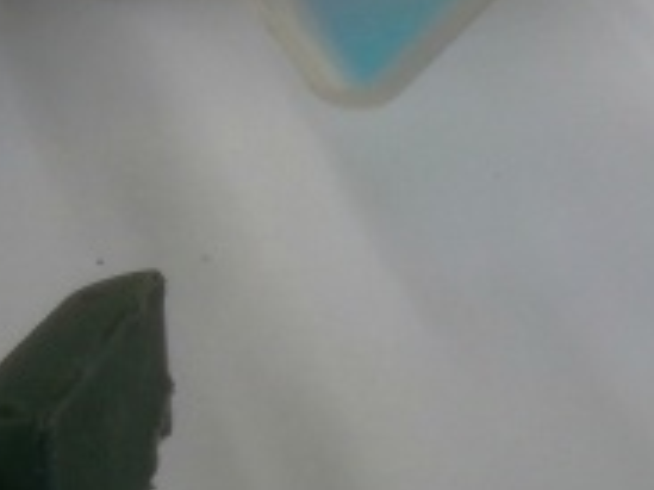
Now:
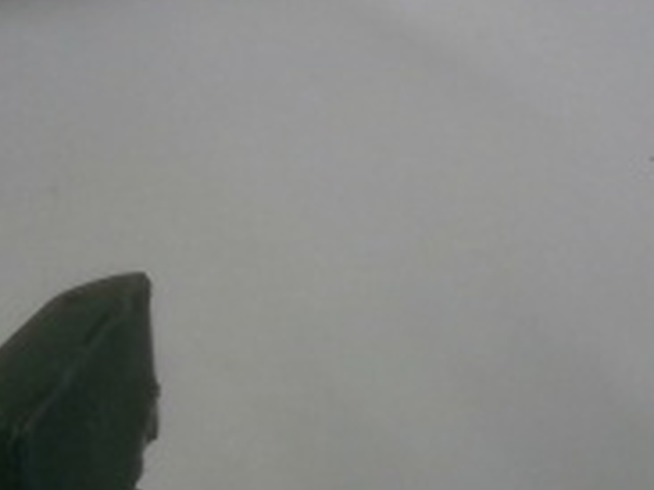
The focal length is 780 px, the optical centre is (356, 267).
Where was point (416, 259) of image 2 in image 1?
[575, 431]
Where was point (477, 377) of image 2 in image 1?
out of view
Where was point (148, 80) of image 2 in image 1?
[319, 137]
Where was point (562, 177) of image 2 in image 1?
out of view
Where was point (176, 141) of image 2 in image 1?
[341, 222]
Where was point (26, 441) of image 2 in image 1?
on the gripper
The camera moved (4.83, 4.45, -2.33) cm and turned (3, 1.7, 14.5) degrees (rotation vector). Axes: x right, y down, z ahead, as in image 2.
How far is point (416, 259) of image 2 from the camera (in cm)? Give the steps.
Match in image 1: (575, 431)
Lens distortion: small
Corrected for the turn = (575, 431) rotated by (-3, -1.7, -14.5) degrees = (592, 414)
Disparity in x = 592 − 416 = 176 px
Pixels from centre = 592 − 356 = 236 px
Depth = (focal length × move right − pixels from centre × move ahead) ÷ disparity = (780 × 4.83 − 236 × (-2.33)) ÷ 176 = (3767.4 − (-549.88)) ÷ 176 = 4317.28 ÷ 176 = 24.5 cm
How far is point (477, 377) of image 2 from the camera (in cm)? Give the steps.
Match in image 1: out of view, so can't triangulate
Estimated depth ≈ 21.8 cm
